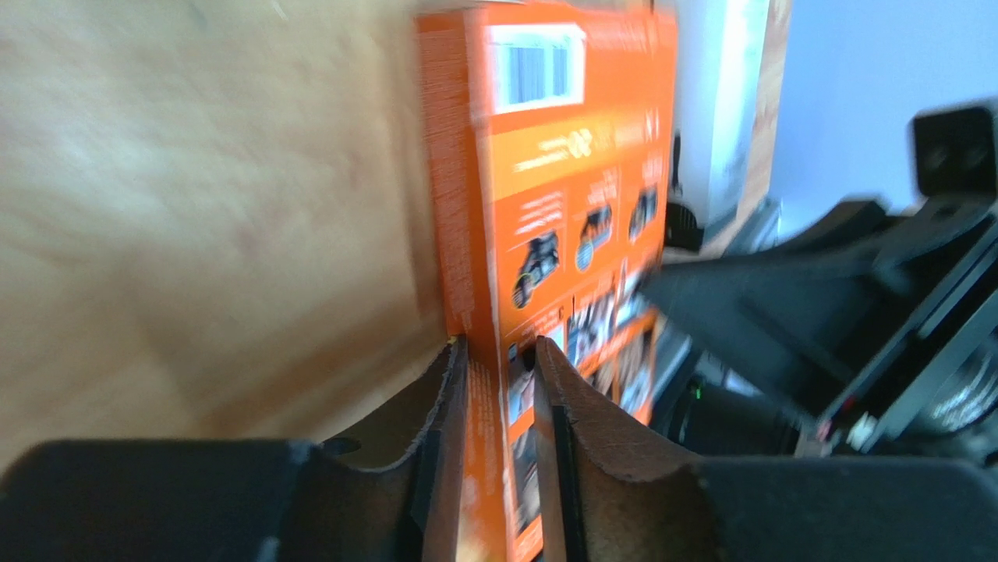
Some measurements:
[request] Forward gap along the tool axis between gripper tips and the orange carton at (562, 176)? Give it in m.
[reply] about 0.030 m
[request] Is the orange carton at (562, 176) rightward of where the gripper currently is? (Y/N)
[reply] Y
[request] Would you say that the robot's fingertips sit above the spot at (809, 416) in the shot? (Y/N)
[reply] Y
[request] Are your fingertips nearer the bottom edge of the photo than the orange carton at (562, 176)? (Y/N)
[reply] Y
